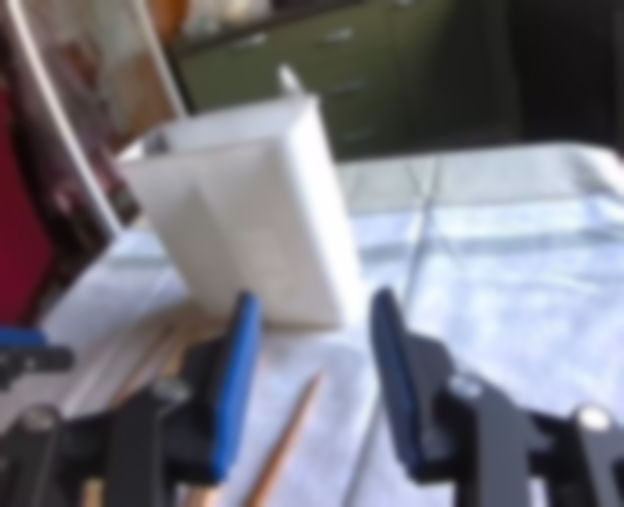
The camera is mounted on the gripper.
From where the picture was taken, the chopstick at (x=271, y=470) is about 24.1 cm away.
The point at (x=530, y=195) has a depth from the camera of 36.9 cm.
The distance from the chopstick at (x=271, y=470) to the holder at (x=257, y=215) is 15.8 cm.
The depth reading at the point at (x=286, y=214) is 25.8 cm.
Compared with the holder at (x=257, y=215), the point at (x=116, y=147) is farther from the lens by 86.9 cm.
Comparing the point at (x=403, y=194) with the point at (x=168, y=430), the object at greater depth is the point at (x=403, y=194).
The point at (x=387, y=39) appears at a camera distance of 156.9 cm.
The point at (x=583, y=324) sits 25.0 cm from the camera.
